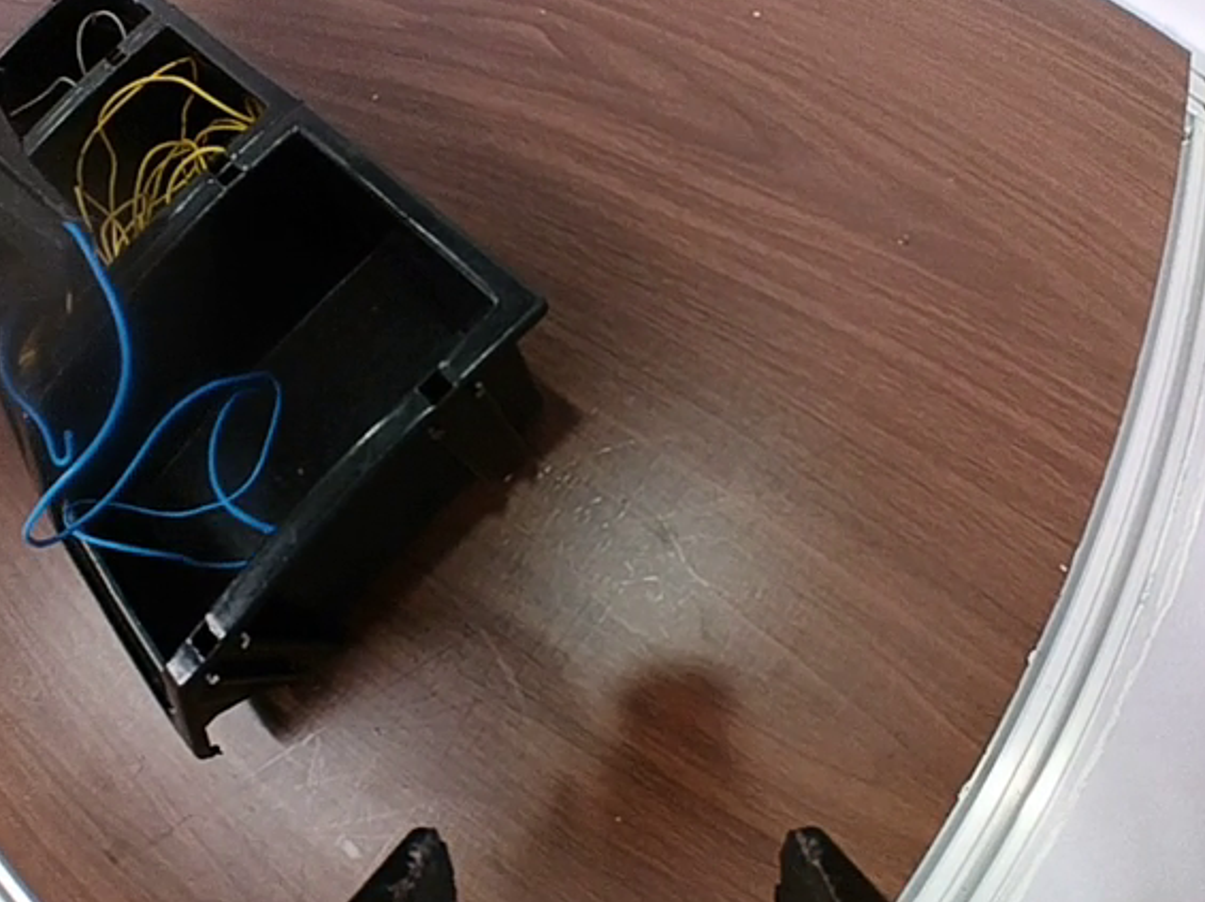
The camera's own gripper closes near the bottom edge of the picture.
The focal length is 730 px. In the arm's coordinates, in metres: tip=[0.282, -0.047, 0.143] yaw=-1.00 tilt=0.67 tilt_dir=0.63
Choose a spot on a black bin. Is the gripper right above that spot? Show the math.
Black bin: at (297, 265)
Where the gripper would land: (636, 757)
Error right in the image ~ -0.119 m
Error up in the image ~ 0.172 m
Image right, in the arm's axes = (cos(yaw), sin(yaw)) = (cos(-1.00), sin(-1.00)) = (0.540, -0.841)
Image up, in the arm's axes = (-sin(yaw), cos(yaw)) = (0.841, 0.540)
Move = error right * image right + error up * image up = -0.119 * (0.540, -0.841) + 0.172 * (0.841, 0.540) = (0.080, 0.193) m
New position = tip + move = (0.282, -0.047) + (0.080, 0.193) = (0.362, 0.146) m
Distance to move = sqrt(0.080**2 + 0.193**2) = 0.209 m
Lined up (within 0.02 m)? 0.209 >= 0.02, so no
